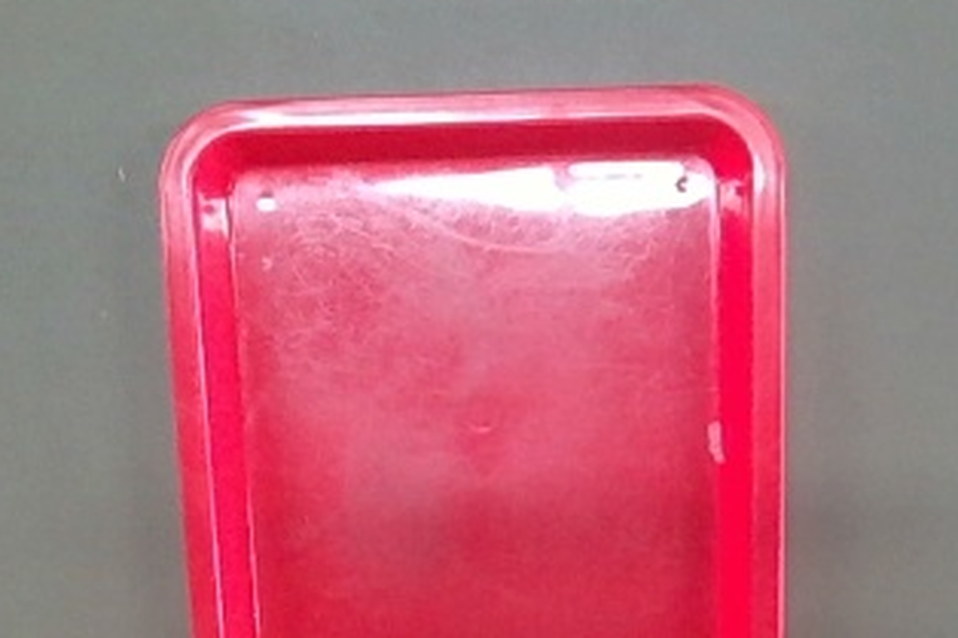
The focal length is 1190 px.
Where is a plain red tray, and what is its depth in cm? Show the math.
Position in the image: (480, 322)
Endpoints: (181, 472), (779, 459)
Size in the image = √((779 − 181)² + (472 − 459)²) = 598 px
Physical size ≈ 26.6 cm
Distance from the camera = focal length × physical size / size in the image = 1190 × 26.6 / 598 = 52.9 cm
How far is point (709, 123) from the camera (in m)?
0.501
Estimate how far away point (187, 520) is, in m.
0.530
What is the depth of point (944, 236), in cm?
52.9
